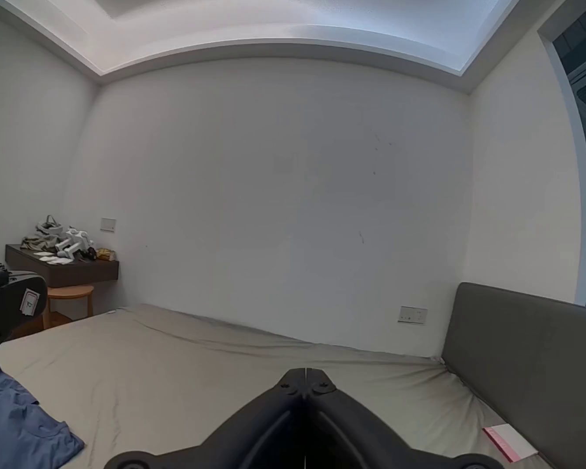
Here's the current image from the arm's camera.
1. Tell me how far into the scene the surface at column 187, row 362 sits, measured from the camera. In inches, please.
34.3in
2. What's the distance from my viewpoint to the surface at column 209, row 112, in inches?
61.4in
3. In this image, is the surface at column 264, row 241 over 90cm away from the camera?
Yes
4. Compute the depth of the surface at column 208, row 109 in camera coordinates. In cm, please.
156.3cm
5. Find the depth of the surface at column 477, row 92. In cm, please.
125.5cm
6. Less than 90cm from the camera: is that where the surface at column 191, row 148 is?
No
